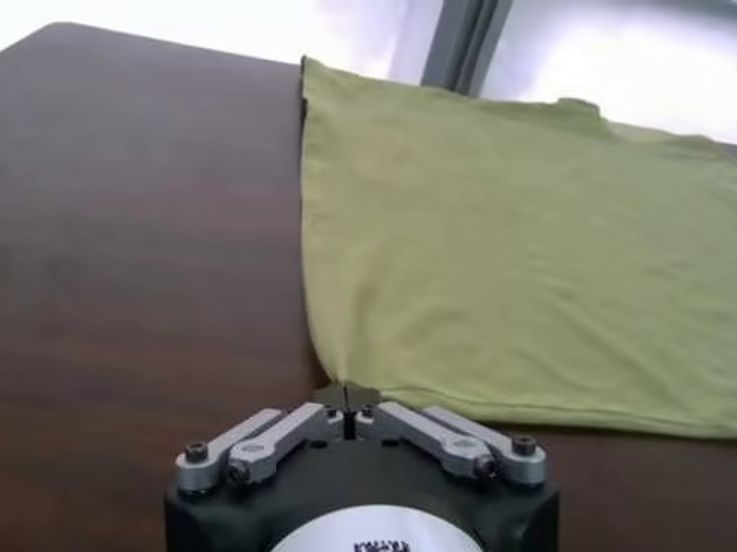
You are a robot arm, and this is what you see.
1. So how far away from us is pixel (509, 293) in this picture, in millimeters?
It's roughly 347mm from the lens.
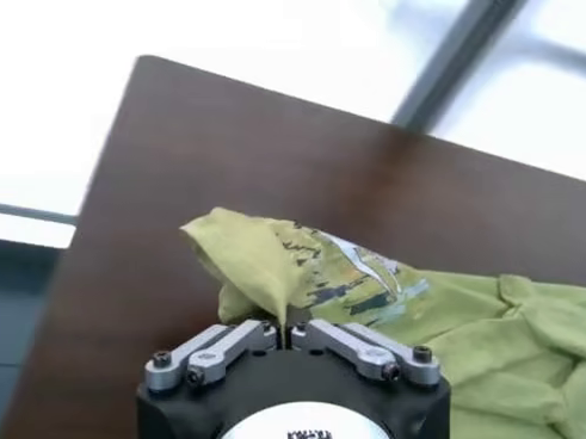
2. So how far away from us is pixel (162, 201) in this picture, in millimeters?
It's roughly 373mm from the lens.
